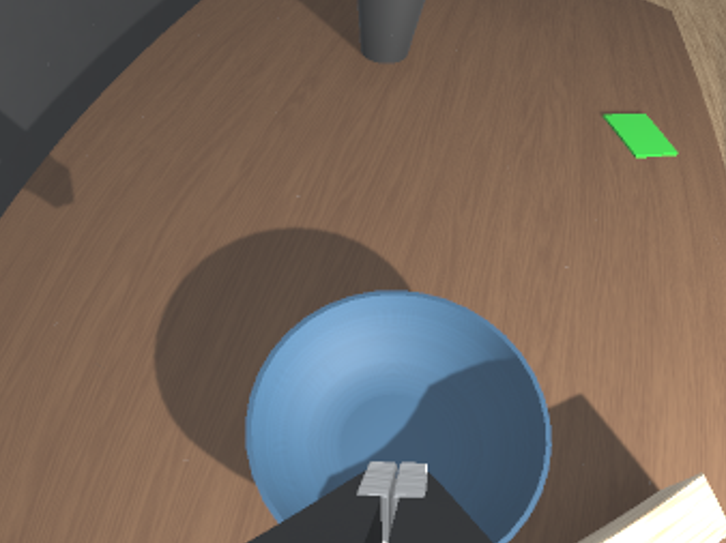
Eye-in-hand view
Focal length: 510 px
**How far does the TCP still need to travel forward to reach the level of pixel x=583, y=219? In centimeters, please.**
25.9 cm in the pointing direction.

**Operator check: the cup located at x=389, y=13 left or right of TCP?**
Easy: left.

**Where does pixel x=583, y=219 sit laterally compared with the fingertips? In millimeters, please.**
133 mm to the right or so.

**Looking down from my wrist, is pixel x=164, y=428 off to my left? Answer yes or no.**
Yes

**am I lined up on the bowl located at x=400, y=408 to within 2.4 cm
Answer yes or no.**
Yes

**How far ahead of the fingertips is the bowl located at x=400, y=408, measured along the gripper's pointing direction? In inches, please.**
Still 5.8 in.

